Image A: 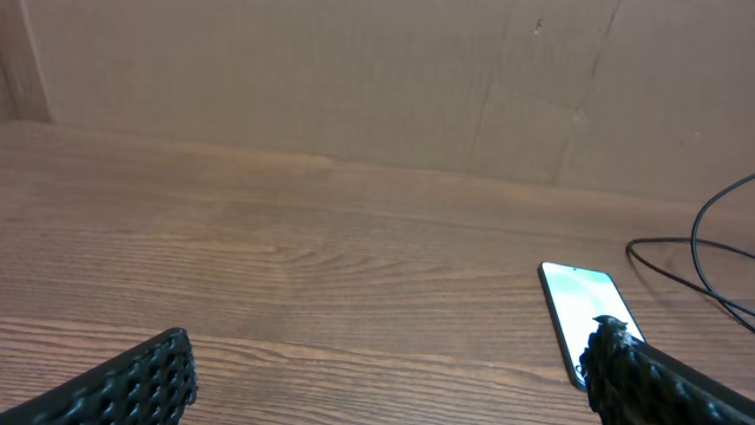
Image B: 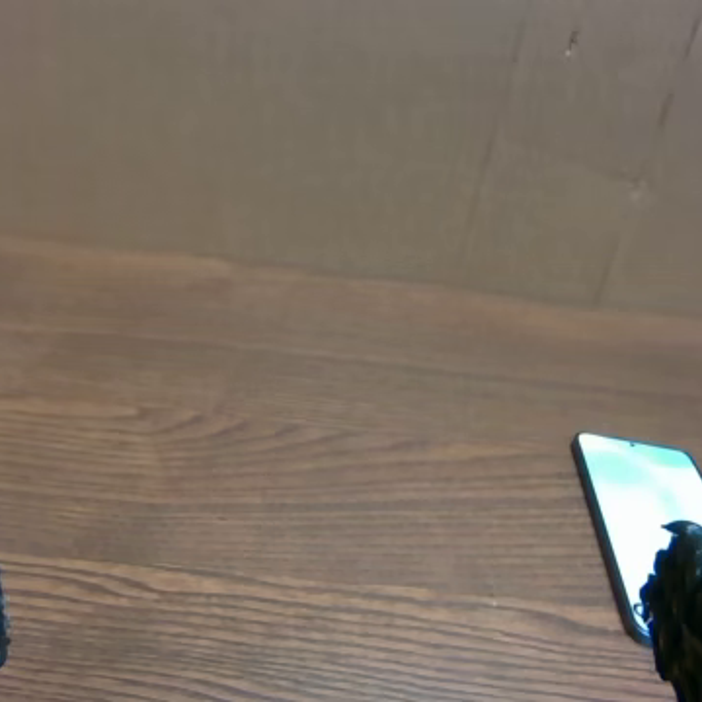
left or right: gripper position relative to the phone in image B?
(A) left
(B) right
A
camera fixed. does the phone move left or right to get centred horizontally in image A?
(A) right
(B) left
B
